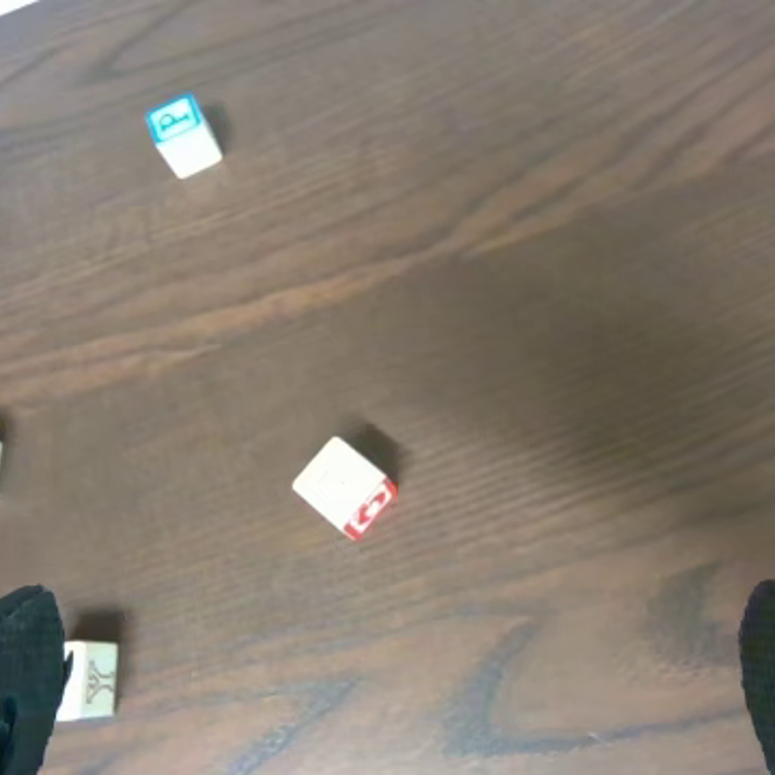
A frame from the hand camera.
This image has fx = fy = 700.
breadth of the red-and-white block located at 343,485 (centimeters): 4
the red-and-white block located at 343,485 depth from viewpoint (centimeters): 30
